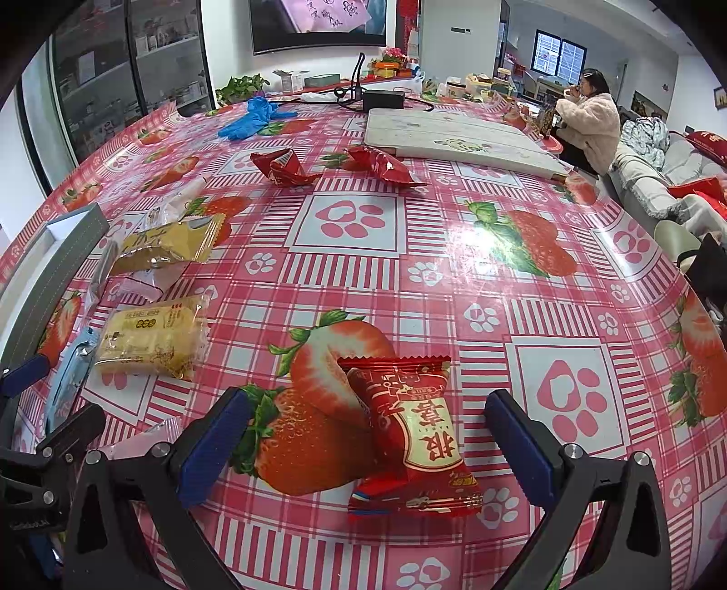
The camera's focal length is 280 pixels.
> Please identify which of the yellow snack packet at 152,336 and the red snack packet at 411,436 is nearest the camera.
Looks like the red snack packet.
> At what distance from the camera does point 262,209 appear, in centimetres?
Its depth is about 19.5 centimetres.
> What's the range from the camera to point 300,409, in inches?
That's 4.3 inches.
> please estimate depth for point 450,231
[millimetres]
Maybe 178 millimetres.
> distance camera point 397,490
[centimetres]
It's roughly 7.0 centimetres from the lens.
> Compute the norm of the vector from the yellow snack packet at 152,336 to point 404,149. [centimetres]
Approximately 26.4 centimetres.
